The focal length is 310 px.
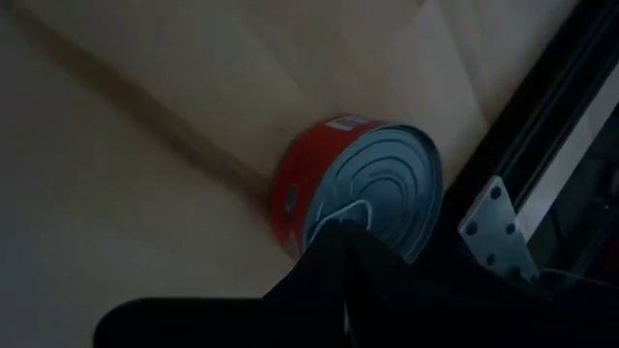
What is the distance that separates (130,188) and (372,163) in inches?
3.52

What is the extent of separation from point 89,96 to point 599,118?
35.8 centimetres

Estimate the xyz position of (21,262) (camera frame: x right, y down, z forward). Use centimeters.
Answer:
(-9.2, 2.8, 9.9)

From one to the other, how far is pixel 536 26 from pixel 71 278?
292mm

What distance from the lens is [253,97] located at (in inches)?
4.85

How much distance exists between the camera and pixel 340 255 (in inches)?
2.96

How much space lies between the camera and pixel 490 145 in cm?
21.1

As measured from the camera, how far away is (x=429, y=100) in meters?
0.18

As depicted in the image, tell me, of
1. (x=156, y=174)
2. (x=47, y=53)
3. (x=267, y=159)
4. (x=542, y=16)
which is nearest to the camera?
(x=47, y=53)

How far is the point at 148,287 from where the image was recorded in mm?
123

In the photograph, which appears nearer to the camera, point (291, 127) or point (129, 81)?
point (129, 81)

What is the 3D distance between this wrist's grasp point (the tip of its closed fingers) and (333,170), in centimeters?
2.1

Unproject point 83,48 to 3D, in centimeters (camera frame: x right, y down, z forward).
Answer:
(-6.8, -3.8, 9.2)

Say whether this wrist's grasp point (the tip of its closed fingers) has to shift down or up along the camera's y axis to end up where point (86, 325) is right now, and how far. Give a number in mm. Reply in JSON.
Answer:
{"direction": "down", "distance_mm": 37}

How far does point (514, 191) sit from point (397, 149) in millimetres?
134

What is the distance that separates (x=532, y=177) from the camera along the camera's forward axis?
218 mm

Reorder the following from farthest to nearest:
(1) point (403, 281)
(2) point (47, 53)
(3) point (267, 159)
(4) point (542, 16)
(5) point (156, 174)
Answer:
1. (4) point (542, 16)
2. (3) point (267, 159)
3. (5) point (156, 174)
4. (2) point (47, 53)
5. (1) point (403, 281)

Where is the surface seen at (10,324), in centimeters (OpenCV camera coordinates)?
(-9.9, 4.8, 10.2)

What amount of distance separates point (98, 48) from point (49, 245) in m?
0.07

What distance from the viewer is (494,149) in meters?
0.21

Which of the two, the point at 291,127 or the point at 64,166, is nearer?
the point at 64,166

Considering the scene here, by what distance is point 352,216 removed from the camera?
12.6cm

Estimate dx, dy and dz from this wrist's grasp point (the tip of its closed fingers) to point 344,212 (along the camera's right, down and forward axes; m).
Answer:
(0.002, -0.004, 0.014)

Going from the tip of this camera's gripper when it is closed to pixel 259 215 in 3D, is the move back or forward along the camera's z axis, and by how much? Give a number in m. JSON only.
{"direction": "forward", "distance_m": 0.031}

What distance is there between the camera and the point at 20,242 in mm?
97

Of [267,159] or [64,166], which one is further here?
[267,159]

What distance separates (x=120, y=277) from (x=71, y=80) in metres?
0.07
